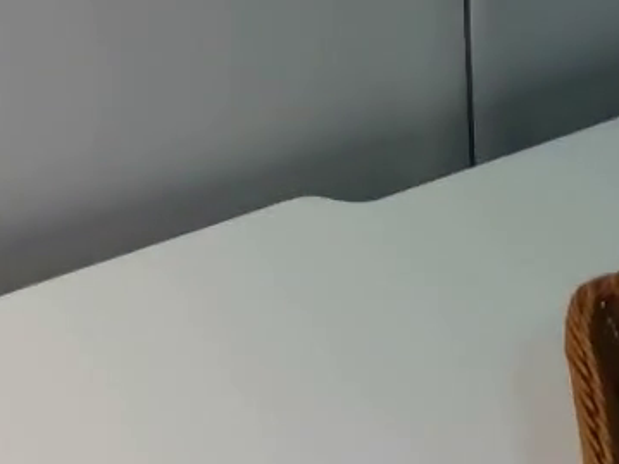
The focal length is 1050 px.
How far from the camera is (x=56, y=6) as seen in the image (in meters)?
0.68

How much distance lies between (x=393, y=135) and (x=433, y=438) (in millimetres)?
289

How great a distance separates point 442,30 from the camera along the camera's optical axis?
30.69 inches

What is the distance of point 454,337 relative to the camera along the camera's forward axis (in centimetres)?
67.5

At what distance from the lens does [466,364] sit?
2.162 ft

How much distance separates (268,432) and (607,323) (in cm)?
21.4

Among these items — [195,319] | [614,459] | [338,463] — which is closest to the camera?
[614,459]

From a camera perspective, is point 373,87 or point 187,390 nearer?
point 187,390

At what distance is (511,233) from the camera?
0.73m

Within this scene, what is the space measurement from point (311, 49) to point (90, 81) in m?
0.15

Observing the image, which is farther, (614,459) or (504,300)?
(504,300)

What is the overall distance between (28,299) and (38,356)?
55 millimetres

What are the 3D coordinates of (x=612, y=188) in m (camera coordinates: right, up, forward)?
(0.216, 0.031, 0.741)

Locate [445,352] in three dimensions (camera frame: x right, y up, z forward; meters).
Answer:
(0.086, -0.076, 0.668)

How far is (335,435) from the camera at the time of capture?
2.106 feet

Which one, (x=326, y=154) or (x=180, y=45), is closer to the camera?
(x=180, y=45)

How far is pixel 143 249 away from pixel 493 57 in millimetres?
302

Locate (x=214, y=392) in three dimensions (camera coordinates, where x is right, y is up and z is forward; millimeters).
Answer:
(-60, -101, 679)

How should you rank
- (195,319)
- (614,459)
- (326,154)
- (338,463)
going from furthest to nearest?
(326,154) → (195,319) → (338,463) → (614,459)

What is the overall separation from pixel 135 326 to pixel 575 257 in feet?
0.98

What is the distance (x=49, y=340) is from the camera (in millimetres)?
731

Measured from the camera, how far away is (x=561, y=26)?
80.0cm

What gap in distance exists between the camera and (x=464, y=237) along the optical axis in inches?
28.82
